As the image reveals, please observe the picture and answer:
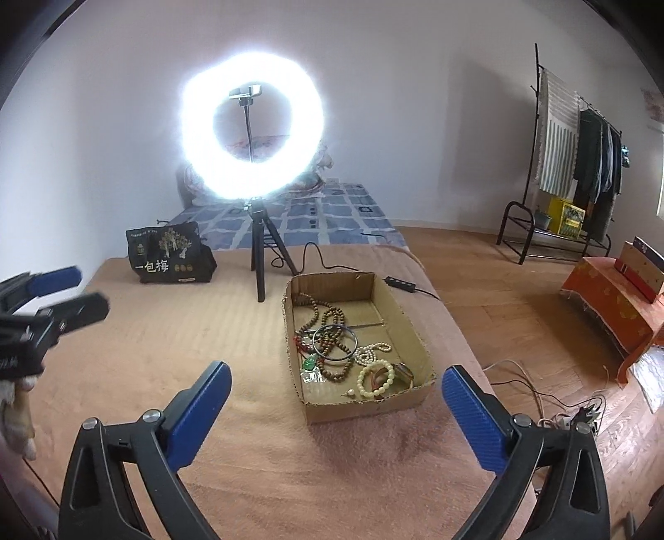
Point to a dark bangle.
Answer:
(335, 341)

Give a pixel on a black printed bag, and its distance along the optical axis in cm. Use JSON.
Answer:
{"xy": [166, 258], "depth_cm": 51.6}

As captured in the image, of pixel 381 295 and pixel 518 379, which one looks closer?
pixel 381 295

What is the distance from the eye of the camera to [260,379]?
0.34 m

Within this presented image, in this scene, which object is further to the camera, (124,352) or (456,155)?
(456,155)

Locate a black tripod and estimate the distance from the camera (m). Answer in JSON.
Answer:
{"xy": [259, 266], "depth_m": 0.498}

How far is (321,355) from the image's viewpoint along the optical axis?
0.37 metres

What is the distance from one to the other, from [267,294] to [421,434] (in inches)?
15.52

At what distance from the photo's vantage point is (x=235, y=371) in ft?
1.15

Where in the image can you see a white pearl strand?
(372, 351)

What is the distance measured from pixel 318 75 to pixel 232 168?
1.37 meters

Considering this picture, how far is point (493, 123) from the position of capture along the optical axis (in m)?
1.34

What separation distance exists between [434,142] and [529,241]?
37.37 inches

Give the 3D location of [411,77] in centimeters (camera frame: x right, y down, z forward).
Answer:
(50.9, -139.9, 120.1)

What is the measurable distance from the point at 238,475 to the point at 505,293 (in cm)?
138.3

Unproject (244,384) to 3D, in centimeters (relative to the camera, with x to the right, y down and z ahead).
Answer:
(-12.8, 13.7, 33.2)

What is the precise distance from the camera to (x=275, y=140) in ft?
3.46

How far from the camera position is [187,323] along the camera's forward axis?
431mm

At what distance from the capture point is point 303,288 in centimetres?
46.8

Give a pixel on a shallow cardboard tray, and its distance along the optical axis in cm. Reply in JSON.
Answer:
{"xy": [411, 332], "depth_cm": 35.3}

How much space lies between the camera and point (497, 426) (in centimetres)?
6.1

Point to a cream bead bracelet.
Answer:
(376, 378)

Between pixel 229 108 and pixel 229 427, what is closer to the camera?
pixel 229 427
